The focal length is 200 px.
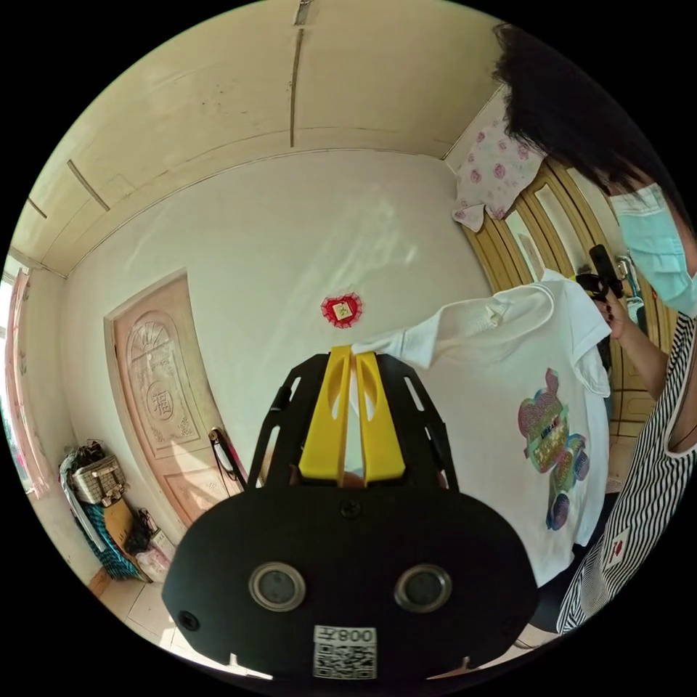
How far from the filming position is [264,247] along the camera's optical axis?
1.630 metres

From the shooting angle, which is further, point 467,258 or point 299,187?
point 467,258

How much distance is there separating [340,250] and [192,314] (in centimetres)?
149.5

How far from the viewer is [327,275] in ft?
5.693

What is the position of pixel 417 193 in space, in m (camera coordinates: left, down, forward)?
(-0.826, -1.999, 1.984)

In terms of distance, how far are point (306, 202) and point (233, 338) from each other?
59.89 inches

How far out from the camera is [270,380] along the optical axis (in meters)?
1.611

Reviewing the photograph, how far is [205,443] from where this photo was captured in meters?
1.485

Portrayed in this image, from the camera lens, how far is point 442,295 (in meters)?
1.977

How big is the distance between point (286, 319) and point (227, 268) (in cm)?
75.2

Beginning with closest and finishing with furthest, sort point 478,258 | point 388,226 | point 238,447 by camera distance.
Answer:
point 238,447 < point 388,226 < point 478,258

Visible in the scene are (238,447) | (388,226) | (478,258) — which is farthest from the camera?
(478,258)

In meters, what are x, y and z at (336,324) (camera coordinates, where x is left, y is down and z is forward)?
(0.117, -0.262, 1.734)

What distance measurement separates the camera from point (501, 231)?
5.390 ft

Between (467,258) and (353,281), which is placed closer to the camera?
(353,281)

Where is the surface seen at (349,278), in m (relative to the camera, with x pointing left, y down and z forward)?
(0.006, -0.695, 1.774)

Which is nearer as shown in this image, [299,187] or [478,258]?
[299,187]

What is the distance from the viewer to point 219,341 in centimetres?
153.8

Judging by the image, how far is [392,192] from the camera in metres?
1.913

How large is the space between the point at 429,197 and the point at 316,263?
5.799 ft

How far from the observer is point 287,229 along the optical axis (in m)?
1.675

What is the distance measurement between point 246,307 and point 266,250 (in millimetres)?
557

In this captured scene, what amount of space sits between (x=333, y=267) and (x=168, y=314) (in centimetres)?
162.7
